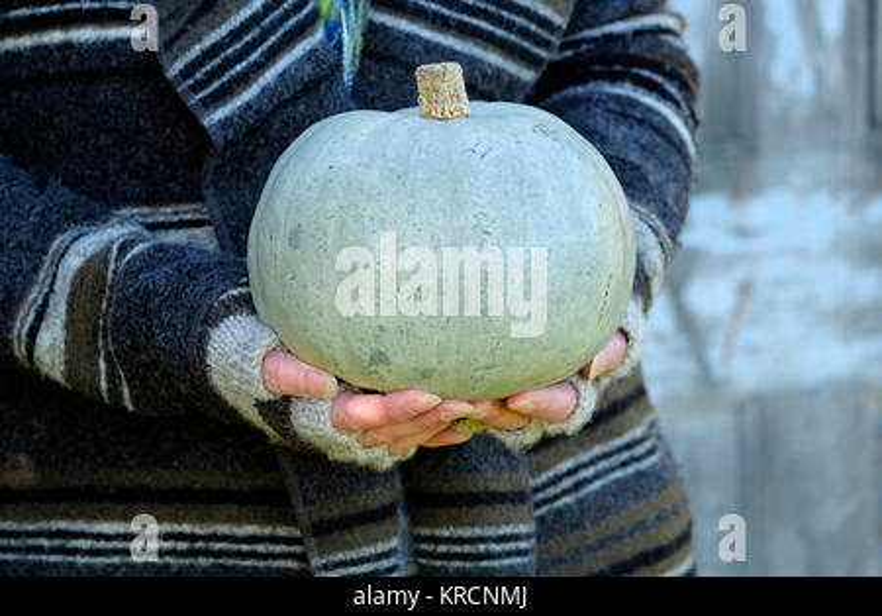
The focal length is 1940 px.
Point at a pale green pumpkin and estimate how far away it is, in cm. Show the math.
Location: (434, 214)
Edges: (249, 242), (634, 250)
Span in the image = sqrt((634 - 249)^2 + (250 - 242)^2) = 385 px
Real span: about 23.8 cm
Depth = focal length * real span / span in the image = 1940 * 23.8 / 385 = 119.9 cm
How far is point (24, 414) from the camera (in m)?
1.350
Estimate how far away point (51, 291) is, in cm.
127.0
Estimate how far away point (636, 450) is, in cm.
148.3
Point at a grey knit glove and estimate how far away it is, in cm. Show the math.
Location: (265, 407)
Edges: (208, 324), (385, 469)
Span in the image = sqrt((385 - 208)^2 + (469 - 324)^2) = 229 px
Real span: about 14.1 cm
Depth = focal length * real span / span in the image = 1940 * 14.1 / 229 = 119.4 cm
